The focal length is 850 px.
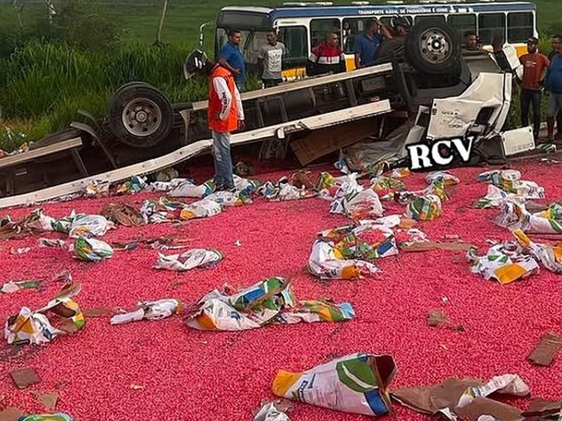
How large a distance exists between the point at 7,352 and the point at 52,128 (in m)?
8.72

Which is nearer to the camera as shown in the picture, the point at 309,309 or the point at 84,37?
the point at 309,309

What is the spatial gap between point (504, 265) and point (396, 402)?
76.2 inches

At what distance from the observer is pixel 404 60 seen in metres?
9.93

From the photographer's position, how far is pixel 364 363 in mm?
3500

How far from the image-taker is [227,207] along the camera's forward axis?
8048 millimetres

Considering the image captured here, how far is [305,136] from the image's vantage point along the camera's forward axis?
978cm

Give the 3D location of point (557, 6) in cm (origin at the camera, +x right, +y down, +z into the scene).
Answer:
(2079, -1532, 6203)

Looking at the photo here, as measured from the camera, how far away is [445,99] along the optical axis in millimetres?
9408

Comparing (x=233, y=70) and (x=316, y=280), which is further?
(x=233, y=70)

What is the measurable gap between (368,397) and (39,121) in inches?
456

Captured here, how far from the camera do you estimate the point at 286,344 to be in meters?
4.29

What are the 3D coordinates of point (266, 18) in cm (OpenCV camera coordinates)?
(-27, -377, 1656)

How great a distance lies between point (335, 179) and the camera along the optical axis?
863cm

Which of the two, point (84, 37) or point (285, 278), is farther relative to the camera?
point (84, 37)

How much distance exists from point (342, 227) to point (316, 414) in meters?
3.22

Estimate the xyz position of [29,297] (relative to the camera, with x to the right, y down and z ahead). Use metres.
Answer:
(-1.56, 0.54, 5.38)

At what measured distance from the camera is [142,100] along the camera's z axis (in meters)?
9.39

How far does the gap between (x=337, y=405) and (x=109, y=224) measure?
14.0ft

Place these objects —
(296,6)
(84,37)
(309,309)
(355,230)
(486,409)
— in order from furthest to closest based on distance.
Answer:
(84,37) > (296,6) > (355,230) > (309,309) > (486,409)

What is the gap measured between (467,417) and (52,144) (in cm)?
702

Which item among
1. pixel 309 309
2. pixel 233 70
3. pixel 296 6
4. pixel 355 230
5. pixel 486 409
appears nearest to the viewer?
pixel 486 409

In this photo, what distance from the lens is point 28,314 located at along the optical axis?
15.0ft
